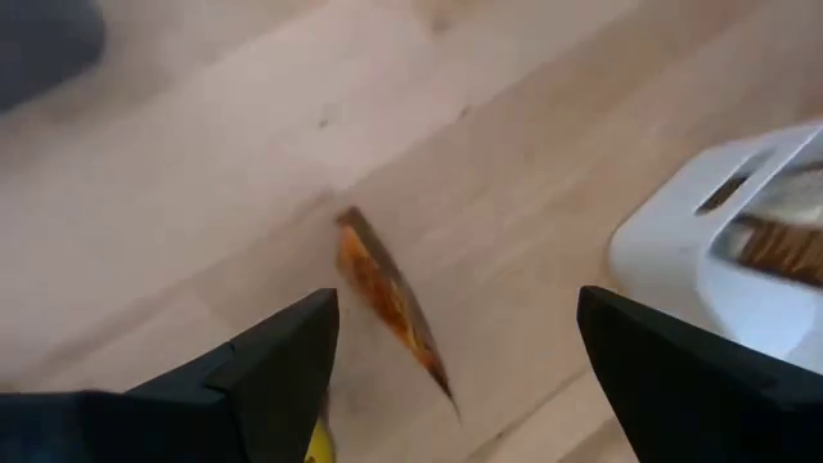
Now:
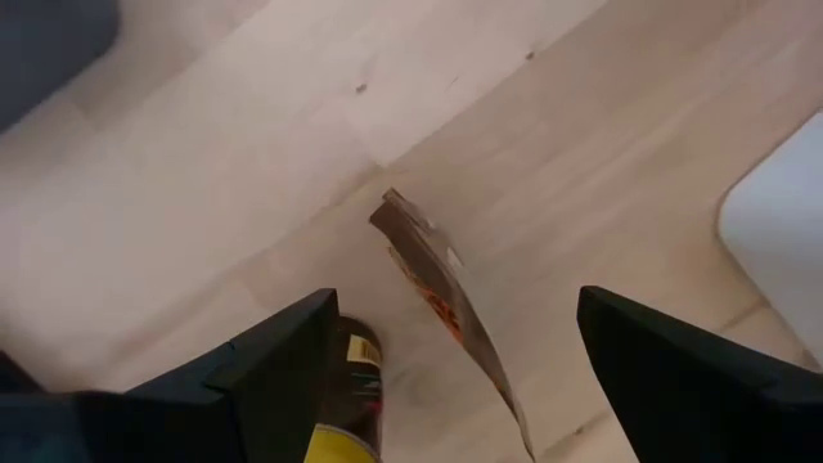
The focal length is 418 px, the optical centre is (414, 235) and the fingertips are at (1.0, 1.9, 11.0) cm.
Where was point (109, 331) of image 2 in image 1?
[52, 336]
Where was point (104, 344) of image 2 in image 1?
[45, 349]
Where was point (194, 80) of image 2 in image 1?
[169, 105]
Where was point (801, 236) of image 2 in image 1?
[668, 270]
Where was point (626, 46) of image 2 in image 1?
[541, 112]
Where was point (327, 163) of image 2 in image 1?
[288, 186]
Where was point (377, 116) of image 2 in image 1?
[336, 149]
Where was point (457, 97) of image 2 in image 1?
[404, 139]
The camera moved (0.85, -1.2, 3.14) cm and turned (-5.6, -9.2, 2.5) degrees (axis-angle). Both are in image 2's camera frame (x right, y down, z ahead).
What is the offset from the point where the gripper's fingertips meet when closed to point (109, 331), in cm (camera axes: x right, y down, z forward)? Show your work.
Match in image 1: (52, 336)
Lens distortion: small
Without the rotation = (52, 336) rotated by (5.6, 9.2, -2.5) degrees = (164, 297)
Shift in x = 164 - 109 = 55 px
Pixels from centre = 164 - 414 = -250 px
Depth = (focal length * move right - pixels from centre * move ahead) / shift = (418 * 0.85 - (-250) * 3.14) / 55 = (355.3 - (-785)) / 55 = 1140.3 / 55 = 20.7 cm
Right of the camera: about -15.3 cm
Down from the camera: about 4.8 cm
Offset = (right, down, depth) - fingertips = (-15.3, 4.8, 20.7) - (1.0, 1.9, 11.0) = (-16.3, 2.9, 9.7) cm
If I closed now, would that point be between the fingertips? no
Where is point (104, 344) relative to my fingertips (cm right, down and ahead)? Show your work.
Match in image 1: (45, 349)
Lens distortion: small
Without the rotation = (45, 349) rotated by (5.6, 9.2, -2.5) degrees = (160, 308)
Shift in x = 160 - 104 = 56 px
Pixels from centre = 160 - 414 = -254 px
Depth = (focal length * move right - pixels from centre * move ahead) / shift = (418 * 0.85 - (-254) * 3.14) / 56 = (355.3 - (-797.56)) / 56 = 1152.86 / 56 = 20.6 cm
Right of the camera: about -15.5 cm
Down from the camera: about 5.4 cm
Offset = (right, down, depth) - fingertips = (-15.5, 5.4, 20.6) - (1.0, 1.9, 11.0) = (-16.5, 3.5, 9.6) cm
If I closed now, would that point be between the fingertips? no
